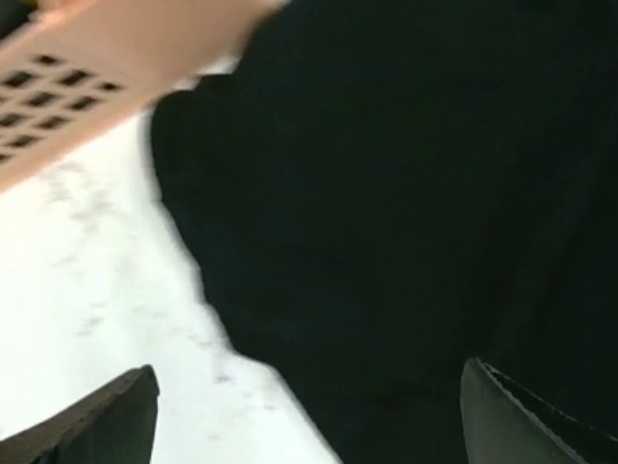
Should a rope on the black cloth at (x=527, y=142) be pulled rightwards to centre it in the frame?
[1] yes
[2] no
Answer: 2
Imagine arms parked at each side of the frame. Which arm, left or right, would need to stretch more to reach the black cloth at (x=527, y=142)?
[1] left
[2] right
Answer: 1
